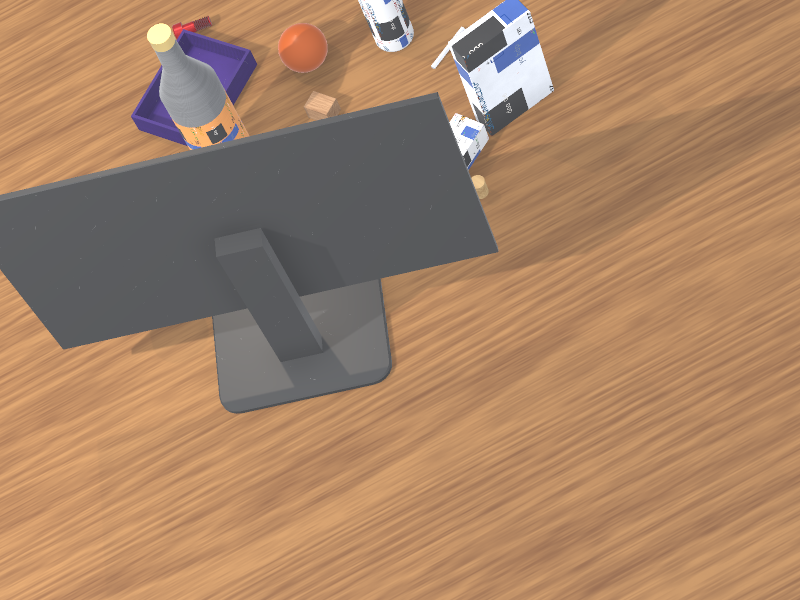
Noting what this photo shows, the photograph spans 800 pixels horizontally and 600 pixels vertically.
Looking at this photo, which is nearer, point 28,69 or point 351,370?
point 351,370

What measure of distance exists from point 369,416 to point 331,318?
144 mm

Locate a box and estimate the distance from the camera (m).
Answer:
[501, 65], 2.807 m

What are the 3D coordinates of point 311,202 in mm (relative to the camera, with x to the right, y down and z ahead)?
(-100, -110, 2550)

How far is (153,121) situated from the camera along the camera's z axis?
299.6 cm

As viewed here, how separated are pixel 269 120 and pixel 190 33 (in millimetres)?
173

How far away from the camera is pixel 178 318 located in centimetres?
273.7

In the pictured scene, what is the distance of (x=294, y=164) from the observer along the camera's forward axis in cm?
248.0

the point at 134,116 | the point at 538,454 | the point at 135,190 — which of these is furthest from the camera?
the point at 134,116

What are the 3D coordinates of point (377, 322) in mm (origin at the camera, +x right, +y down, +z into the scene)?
(-28, 28, 2801)

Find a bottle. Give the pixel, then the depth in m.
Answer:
[193, 94], 2.787 m

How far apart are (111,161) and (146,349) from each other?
29.8 cm

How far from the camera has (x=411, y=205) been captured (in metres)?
2.581

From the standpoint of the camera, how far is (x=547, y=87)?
2.901 metres

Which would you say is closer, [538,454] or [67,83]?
[538,454]

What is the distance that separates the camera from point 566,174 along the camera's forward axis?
285.2 cm

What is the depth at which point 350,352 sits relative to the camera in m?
2.790

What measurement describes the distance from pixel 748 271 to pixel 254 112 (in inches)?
27.85

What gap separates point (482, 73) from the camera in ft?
9.170
